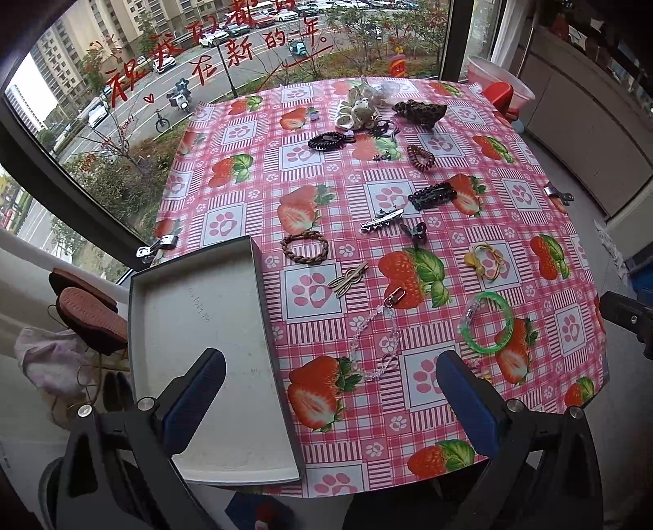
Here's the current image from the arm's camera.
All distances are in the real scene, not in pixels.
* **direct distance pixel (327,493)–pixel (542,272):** 423 millimeters
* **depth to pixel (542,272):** 283 millimeters
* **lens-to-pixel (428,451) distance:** 224 millimeters
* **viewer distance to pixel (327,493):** 211 millimeters
